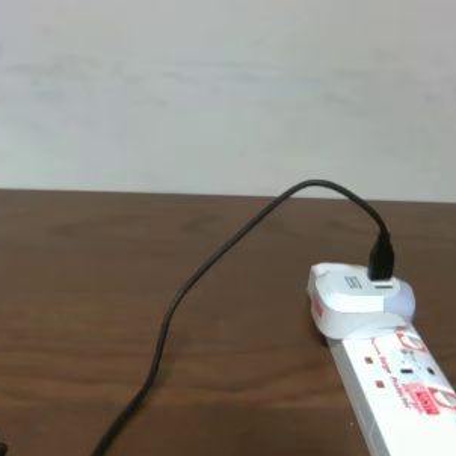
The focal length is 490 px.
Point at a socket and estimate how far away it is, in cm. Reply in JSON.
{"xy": [402, 396], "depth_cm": 29.8}
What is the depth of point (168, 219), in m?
0.56
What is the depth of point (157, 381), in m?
0.34
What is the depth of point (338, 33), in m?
0.53
